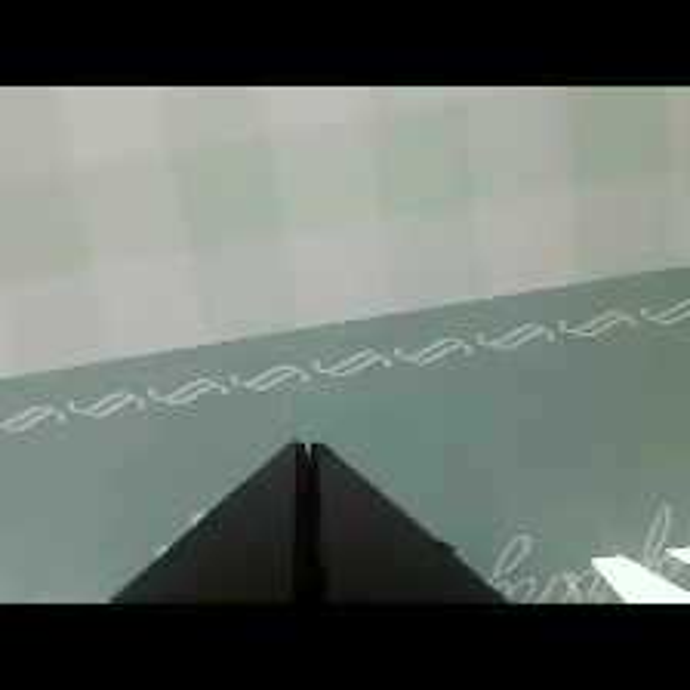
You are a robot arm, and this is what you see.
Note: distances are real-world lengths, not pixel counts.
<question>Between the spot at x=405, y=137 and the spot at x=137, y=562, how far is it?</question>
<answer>21.6cm</answer>
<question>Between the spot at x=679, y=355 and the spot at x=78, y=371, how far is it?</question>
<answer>25.5cm</answer>
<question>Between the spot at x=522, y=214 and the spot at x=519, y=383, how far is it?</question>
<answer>7.2cm</answer>
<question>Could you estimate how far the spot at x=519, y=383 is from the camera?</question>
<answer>31.8cm</answer>
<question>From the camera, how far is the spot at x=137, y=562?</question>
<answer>33.1cm</answer>
